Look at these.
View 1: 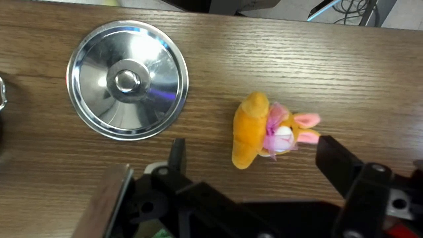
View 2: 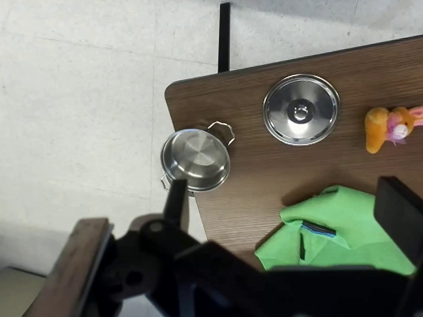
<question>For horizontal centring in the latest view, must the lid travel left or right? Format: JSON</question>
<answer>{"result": "left"}</answer>
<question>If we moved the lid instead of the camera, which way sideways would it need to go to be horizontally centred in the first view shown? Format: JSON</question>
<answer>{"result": "right"}</answer>
